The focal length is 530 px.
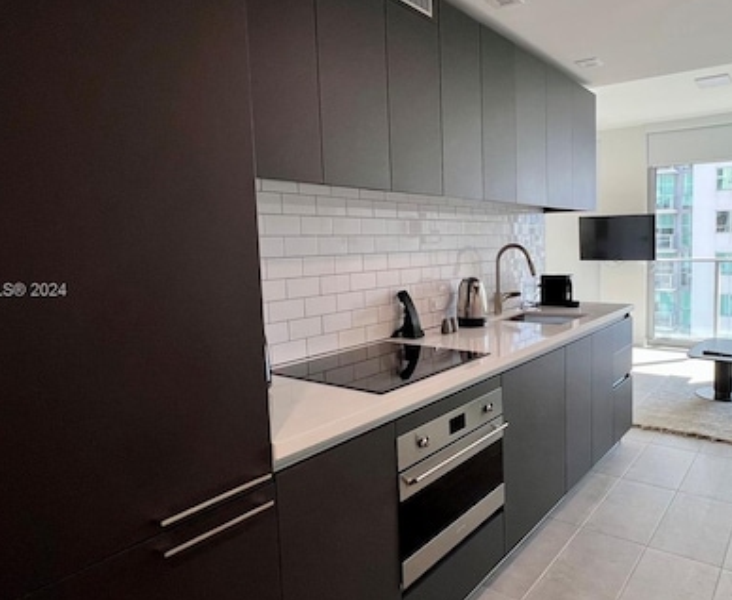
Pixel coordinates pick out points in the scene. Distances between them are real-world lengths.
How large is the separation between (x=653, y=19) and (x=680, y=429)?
106 inches

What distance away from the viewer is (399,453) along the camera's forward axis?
60.0 inches

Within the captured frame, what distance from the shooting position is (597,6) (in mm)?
2192

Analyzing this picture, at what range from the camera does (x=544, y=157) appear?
2.99 m

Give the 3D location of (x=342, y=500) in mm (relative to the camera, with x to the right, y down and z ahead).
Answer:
(-52, 517, 1388)

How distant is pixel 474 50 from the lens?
236cm

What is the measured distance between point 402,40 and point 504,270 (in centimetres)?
180

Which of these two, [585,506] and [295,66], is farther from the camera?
[585,506]

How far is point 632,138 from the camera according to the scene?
601 centimetres

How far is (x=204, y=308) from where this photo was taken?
43.0 inches

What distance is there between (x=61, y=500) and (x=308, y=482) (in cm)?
53

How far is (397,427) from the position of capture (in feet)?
4.97

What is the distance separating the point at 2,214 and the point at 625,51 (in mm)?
2997

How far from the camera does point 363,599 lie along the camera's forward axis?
1.47m

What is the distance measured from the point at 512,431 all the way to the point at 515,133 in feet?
5.13

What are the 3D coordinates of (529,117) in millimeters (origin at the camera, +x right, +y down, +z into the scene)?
(909, -1008, 2802)

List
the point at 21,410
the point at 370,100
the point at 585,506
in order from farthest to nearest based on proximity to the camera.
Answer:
the point at 585,506
the point at 370,100
the point at 21,410

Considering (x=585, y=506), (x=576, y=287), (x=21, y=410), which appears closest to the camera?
(x=21, y=410)

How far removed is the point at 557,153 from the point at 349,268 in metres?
1.68

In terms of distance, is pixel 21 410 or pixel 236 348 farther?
pixel 236 348

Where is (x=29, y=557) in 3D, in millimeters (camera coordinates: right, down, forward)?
(-515, 399, 895)

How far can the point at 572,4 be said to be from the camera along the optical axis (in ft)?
7.18

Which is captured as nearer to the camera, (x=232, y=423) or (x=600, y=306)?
(x=232, y=423)
